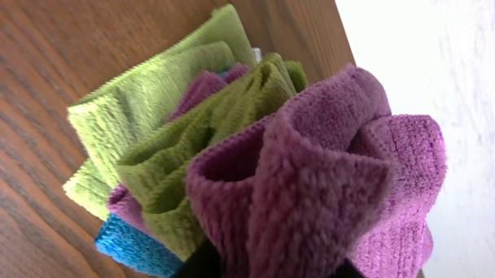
lateral and vertical gripper move to the green cloth near (152, 163) - 4.8 centimetres to the left / 1.4 centimetres up
distance, fingertips to the soft lilac terry cloth near (208, 82) - 8.9 centimetres
range to the green cloth near (152, 163) - 11.8 centimetres
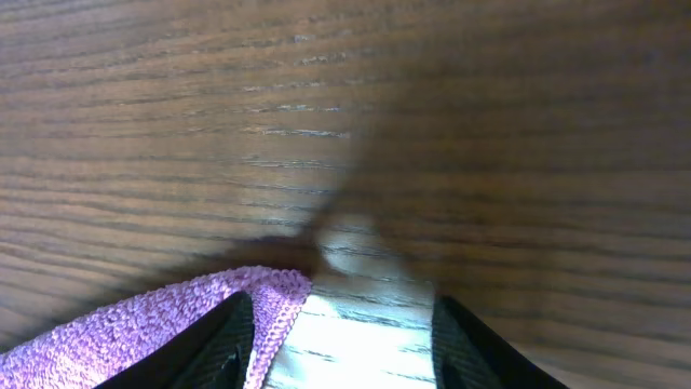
lateral and vertical gripper move to the soft lilac terry cloth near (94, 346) - 9.2 centimetres to the left / 3.5 centimetres down
range to the soft lilac terry cloth - 12.9 centimetres
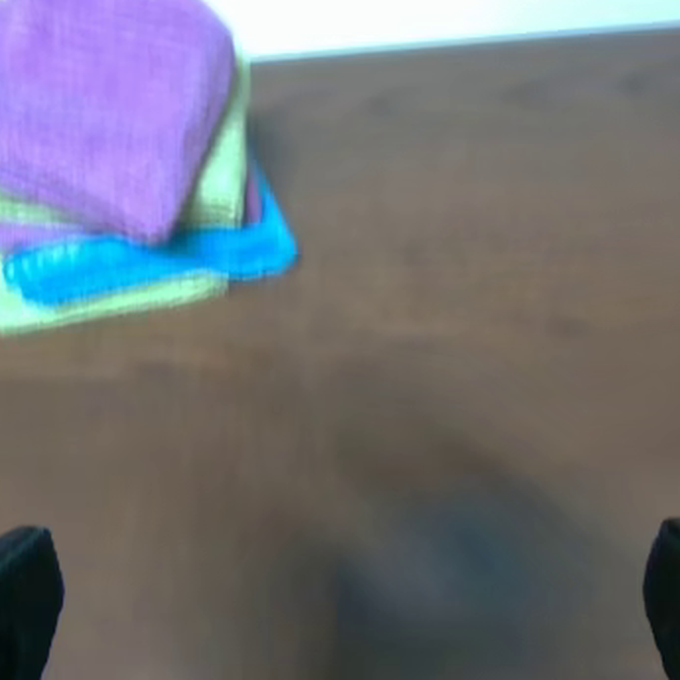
lateral and vertical gripper move to the soft lilac terry cloth near (54, 91) - 13.9 centimetres to the left / 3.9 centimetres up
range to the soft lilac terry cloth near (54, 91) - 30.7 centimetres
